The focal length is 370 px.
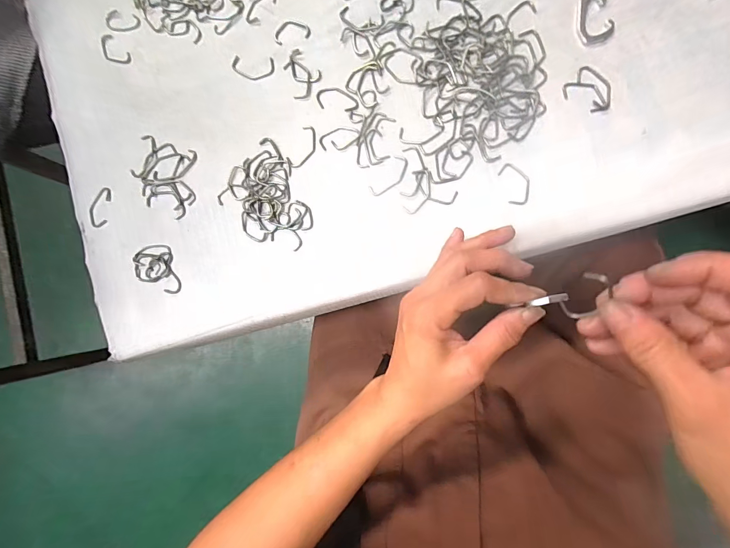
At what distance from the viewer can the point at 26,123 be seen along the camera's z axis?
1.576 feet

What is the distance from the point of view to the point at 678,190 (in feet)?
0.946

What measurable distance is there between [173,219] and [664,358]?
369mm

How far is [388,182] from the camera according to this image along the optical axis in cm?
31.9

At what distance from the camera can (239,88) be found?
1.124ft

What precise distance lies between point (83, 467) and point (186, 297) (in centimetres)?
133.9

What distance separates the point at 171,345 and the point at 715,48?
0.508 metres

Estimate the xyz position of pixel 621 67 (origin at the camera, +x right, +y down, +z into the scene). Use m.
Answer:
(0.202, -0.163, 0.294)

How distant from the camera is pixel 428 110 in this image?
0.316m

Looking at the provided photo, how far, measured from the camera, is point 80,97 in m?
0.360

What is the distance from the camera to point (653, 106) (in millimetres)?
290

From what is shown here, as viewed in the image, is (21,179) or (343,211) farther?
(21,179)

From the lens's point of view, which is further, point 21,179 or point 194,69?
point 21,179

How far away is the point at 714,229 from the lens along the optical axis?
2.984ft

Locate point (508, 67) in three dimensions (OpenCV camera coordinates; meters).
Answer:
(0.118, -0.170, 0.307)

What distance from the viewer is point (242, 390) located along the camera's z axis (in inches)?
47.78

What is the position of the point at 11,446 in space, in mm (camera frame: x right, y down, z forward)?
(-973, 475, 1028)

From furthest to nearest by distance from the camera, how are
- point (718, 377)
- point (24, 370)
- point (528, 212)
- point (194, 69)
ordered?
point (24, 370) → point (194, 69) → point (528, 212) → point (718, 377)

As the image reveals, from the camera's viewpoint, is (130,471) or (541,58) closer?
(541,58)

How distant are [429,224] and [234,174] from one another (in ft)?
0.598

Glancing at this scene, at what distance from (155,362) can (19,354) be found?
1.476 feet

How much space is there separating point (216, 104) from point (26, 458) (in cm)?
134.5

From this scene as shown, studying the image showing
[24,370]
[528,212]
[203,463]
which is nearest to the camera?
[528,212]
